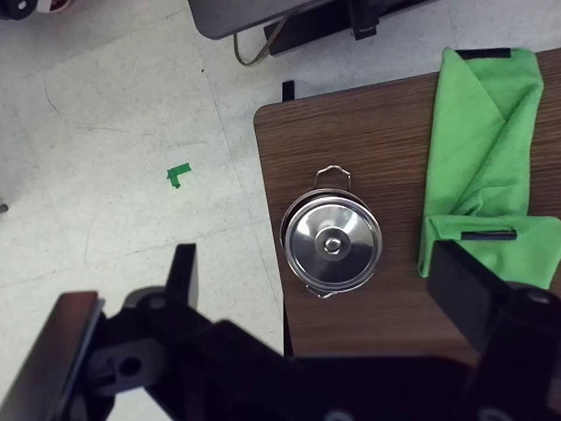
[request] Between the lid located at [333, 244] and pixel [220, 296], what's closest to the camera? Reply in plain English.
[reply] the lid located at [333, 244]
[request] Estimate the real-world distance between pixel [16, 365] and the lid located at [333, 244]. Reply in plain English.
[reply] About 158.1 cm apart.
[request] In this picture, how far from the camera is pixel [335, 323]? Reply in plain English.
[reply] Maybe 51.7 cm.
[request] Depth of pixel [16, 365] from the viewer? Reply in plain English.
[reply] Depth: 152.1 cm.
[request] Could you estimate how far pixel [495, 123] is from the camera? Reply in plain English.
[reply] I'd say 43.3 cm.
